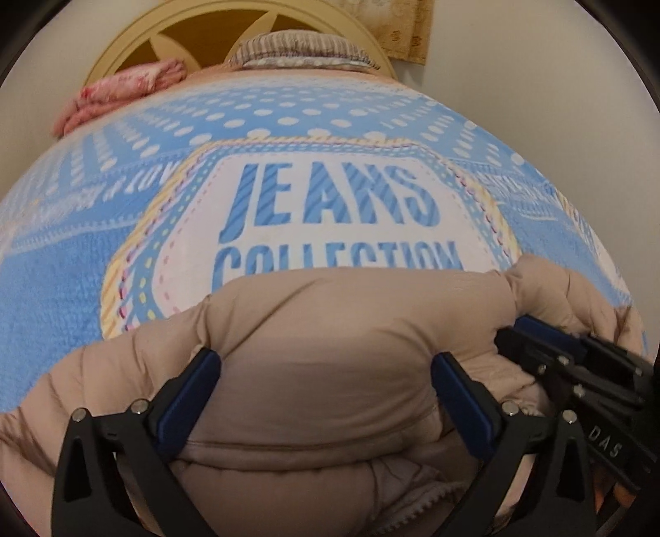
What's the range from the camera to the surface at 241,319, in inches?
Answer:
The surface at 241,319 sits about 3.8 inches away.
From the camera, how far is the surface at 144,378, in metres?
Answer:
Looks like 0.090 metres.
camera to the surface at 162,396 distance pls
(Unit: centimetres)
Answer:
Somewhere near 6.5 centimetres.
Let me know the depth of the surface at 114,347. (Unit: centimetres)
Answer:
It's about 9.4 centimetres away.
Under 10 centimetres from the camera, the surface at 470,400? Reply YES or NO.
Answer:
YES.
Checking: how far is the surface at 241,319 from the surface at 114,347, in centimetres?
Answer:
7.8 centimetres or so.
